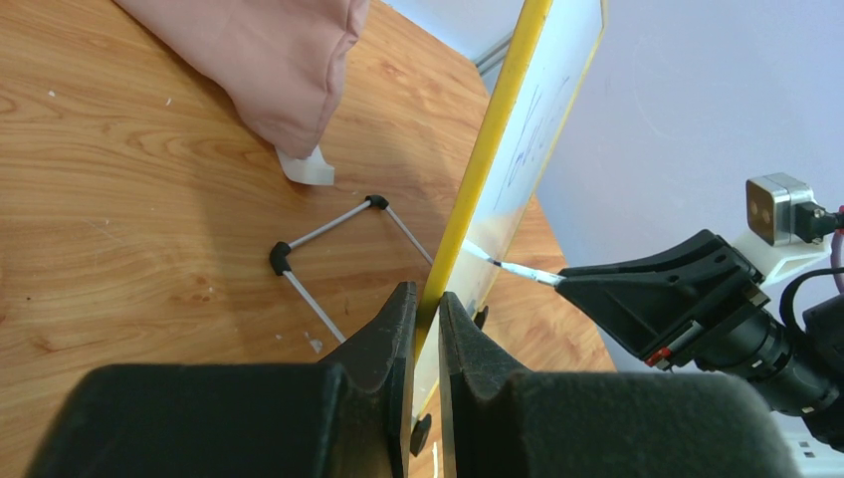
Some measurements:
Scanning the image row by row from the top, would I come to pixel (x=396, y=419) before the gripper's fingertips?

No.

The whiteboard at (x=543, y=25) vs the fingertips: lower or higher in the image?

Higher.

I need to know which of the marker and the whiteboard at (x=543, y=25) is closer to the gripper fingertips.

The whiteboard.

